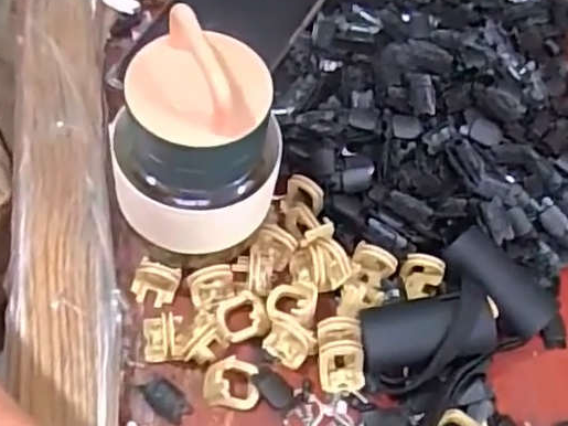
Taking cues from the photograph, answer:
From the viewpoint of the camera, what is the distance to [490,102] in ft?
1.291

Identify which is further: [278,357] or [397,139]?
[397,139]

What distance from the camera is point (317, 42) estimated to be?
0.421 meters

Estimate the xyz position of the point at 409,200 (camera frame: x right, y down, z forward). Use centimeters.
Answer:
(6.7, -0.7, 36.3)

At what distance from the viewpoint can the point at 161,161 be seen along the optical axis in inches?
11.29

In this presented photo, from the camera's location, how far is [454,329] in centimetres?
31.7

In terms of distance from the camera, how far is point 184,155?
27.6 cm

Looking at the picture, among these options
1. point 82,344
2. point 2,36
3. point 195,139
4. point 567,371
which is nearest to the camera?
point 195,139

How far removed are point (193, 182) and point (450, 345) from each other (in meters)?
0.140

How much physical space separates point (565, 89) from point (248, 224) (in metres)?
0.240

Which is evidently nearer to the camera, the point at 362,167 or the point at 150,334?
the point at 150,334

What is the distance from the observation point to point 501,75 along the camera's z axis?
0.409 metres

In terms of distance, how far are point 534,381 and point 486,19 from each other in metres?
0.226

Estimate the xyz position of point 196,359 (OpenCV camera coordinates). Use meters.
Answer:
(-0.042, 0.071, 0.338)

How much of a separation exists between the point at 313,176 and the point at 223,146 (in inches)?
4.14

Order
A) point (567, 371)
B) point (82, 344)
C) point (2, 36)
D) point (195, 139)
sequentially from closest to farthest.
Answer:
point (195, 139) < point (82, 344) < point (567, 371) < point (2, 36)

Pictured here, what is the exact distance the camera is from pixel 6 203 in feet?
2.912

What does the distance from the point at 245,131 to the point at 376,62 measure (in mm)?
158

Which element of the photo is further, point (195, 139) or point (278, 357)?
point (278, 357)

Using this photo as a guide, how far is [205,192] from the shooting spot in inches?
11.89

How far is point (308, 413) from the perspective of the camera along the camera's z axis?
1.088 feet

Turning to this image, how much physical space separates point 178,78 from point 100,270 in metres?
0.109

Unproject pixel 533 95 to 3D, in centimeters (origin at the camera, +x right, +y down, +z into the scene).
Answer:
(15.1, -7.1, 41.2)
